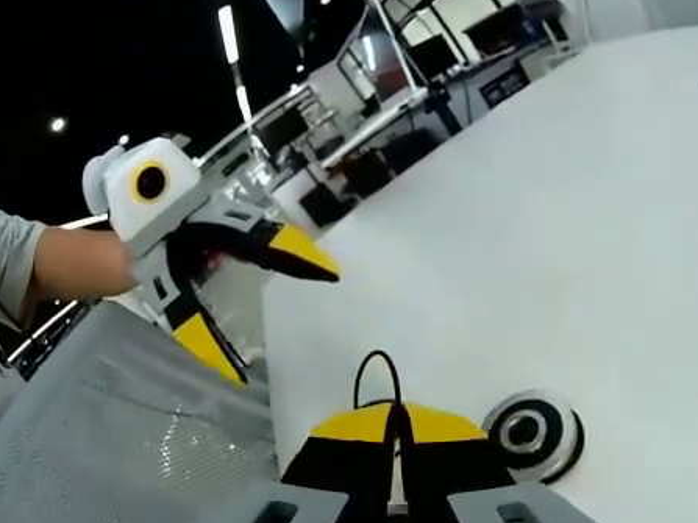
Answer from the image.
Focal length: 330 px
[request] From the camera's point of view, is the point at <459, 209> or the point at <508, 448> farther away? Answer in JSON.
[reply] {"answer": "point at <459, 209>"}
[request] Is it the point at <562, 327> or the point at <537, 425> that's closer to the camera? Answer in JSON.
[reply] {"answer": "point at <537, 425>"}
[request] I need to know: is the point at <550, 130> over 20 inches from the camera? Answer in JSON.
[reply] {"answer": false}
